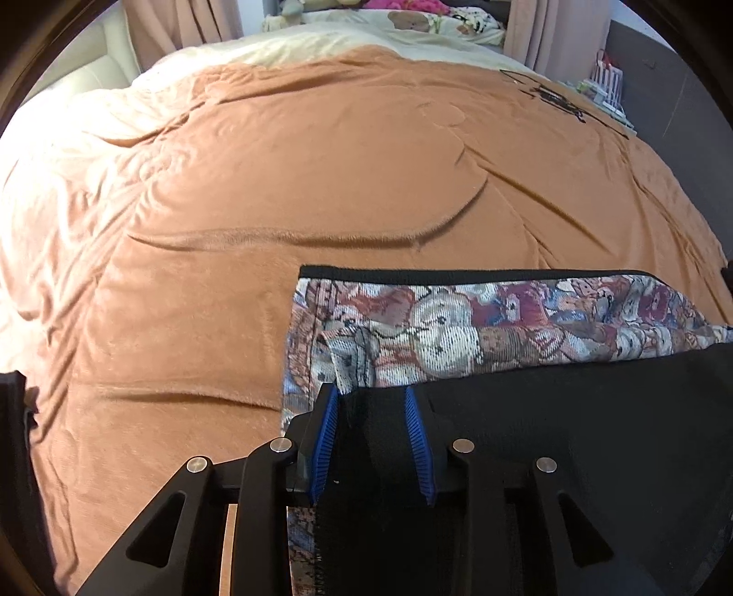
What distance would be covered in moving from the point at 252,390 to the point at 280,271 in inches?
3.03

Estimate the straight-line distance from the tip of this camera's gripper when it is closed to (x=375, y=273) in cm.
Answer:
6.5

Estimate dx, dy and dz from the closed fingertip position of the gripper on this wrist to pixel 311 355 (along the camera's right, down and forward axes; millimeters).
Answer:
(-27, -16, 6)

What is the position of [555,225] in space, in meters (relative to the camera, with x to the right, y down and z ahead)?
(0.163, -0.079, 0.198)

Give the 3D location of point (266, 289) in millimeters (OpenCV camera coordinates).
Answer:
(-61, -16, 165)

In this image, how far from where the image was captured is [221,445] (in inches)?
4.66

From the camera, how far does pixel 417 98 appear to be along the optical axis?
0.299m

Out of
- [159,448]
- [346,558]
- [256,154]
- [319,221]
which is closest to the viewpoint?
[346,558]

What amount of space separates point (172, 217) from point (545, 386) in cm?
30.6

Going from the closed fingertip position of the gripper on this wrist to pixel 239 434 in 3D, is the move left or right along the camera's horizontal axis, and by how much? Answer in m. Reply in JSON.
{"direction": "left", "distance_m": 0.063}

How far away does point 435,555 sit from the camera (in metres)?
0.086

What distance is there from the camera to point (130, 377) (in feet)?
0.430

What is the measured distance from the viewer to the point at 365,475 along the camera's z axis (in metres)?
0.108

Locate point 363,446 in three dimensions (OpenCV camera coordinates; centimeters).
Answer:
(-0.2, 5.6, 11.3)

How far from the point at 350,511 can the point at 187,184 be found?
1.031ft

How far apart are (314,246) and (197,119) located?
341 mm

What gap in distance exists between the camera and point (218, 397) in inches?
5.17

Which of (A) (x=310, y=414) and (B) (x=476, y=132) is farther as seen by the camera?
(B) (x=476, y=132)

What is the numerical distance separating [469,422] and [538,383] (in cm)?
4.2

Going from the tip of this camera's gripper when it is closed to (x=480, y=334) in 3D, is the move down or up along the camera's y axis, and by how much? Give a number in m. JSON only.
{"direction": "up", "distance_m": 0.026}

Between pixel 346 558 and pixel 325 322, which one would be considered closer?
pixel 346 558

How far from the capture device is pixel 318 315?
14.5 cm

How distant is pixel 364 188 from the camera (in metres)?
0.209

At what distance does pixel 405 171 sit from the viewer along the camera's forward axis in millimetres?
221

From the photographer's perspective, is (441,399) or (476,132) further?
(476,132)

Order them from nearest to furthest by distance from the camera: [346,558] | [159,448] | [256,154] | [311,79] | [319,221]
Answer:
1. [346,558]
2. [159,448]
3. [319,221]
4. [256,154]
5. [311,79]

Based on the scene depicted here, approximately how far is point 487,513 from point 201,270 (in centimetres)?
20.6
